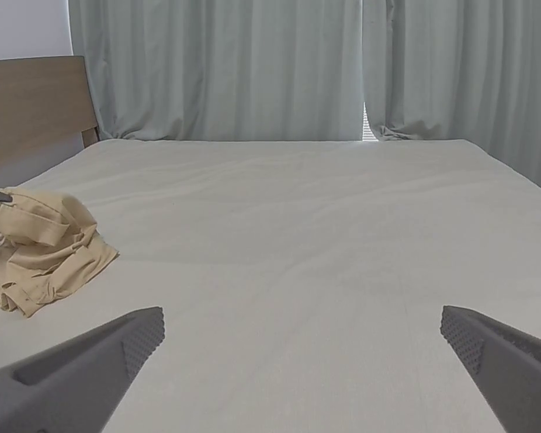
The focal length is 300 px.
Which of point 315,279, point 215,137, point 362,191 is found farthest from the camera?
point 215,137

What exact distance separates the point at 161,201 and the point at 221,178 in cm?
22.8

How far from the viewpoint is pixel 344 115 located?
1.348 m

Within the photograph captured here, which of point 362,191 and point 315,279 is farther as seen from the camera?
point 362,191

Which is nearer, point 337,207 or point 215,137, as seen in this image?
point 337,207

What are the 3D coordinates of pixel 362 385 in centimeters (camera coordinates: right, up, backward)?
(10.9, -21.4, -35.1)

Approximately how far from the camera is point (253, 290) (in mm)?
530

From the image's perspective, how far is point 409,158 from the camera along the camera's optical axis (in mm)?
1101

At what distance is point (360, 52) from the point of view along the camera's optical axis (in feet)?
3.937

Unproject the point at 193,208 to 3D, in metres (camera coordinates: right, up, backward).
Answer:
(-0.210, 0.019, -0.823)

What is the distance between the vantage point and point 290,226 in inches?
28.20

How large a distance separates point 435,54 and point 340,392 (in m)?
1.380

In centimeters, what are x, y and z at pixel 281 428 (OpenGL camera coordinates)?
(0.8, -24.2, -31.9)

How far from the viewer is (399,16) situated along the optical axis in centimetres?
107.1

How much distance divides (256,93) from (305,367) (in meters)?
1.247

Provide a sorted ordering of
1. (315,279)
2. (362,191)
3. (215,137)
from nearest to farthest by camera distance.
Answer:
(315,279) → (362,191) → (215,137)

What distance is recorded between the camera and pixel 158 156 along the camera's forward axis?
1.252 meters

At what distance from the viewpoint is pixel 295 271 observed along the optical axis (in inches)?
22.24

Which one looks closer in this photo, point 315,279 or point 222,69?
point 315,279

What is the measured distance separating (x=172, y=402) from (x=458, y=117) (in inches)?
62.10

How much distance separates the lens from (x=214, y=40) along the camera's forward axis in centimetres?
125.3

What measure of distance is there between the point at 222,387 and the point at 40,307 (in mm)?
377

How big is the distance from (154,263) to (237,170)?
536 mm
